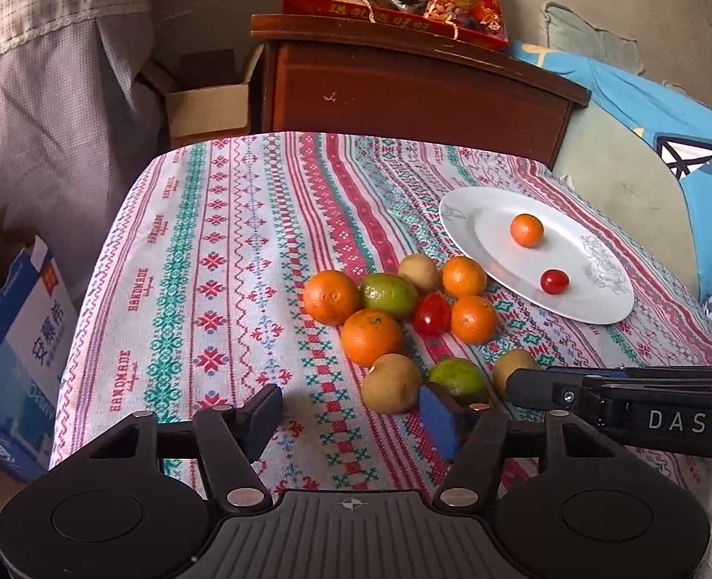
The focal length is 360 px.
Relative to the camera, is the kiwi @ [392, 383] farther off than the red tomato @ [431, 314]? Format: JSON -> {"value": false}
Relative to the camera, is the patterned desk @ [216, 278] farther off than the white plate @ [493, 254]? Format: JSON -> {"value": false}
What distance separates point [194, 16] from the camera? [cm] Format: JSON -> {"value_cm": 55.2}
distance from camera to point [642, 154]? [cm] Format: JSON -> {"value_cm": 36.0}
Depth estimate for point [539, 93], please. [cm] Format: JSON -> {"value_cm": 42.7}
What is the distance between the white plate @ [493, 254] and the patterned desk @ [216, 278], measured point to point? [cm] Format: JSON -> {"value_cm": 21.6}
